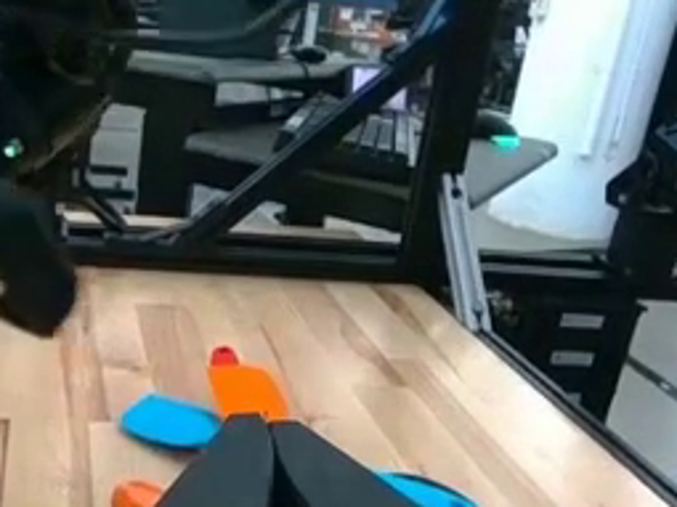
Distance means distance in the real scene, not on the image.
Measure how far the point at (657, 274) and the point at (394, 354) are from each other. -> 41.1cm.
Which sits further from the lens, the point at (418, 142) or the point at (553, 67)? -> The point at (553, 67).
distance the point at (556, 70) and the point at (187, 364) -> 341.0cm.
